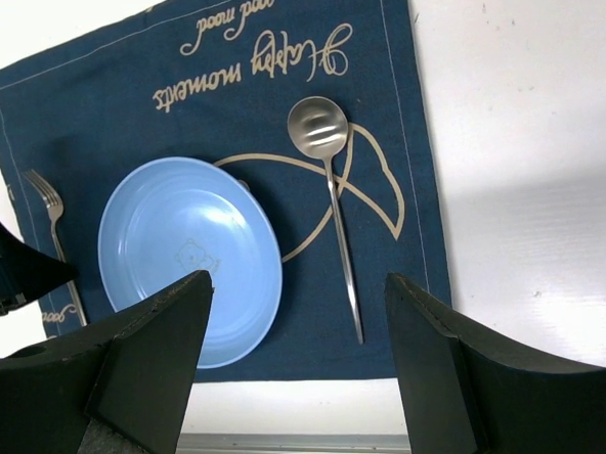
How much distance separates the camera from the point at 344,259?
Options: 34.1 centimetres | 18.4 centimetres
34.1 centimetres
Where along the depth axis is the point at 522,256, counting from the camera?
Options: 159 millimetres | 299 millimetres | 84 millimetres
299 millimetres
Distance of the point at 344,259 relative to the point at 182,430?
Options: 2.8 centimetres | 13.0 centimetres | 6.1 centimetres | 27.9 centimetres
27.9 centimetres
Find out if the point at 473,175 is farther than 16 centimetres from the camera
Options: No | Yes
Yes
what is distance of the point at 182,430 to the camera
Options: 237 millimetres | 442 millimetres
442 millimetres
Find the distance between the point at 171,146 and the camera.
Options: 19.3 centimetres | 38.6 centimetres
38.6 centimetres
